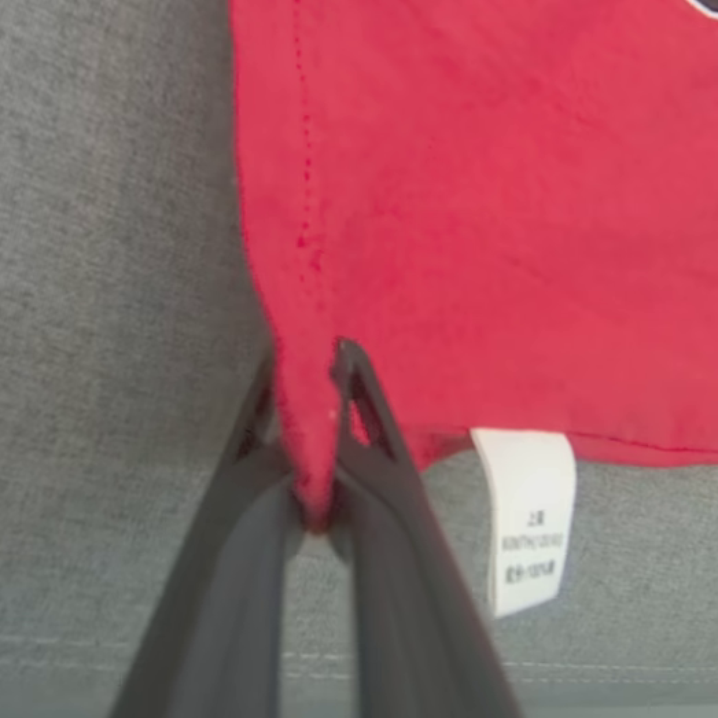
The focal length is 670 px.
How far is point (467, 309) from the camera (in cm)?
15.1
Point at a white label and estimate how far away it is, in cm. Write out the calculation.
Location: (530, 518)
Endpoints: (521, 432), (540, 602)
Span in the image = sqrt((540 - 521)^2 + (602 - 432)^2) = 171 px
Actual span: about 3.2 cm
Distance = focal length * actual span / span in the image = 670 * 3.2 / 171 = 12.5 cm
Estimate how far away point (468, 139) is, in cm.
15.4
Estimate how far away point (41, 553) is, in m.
0.122
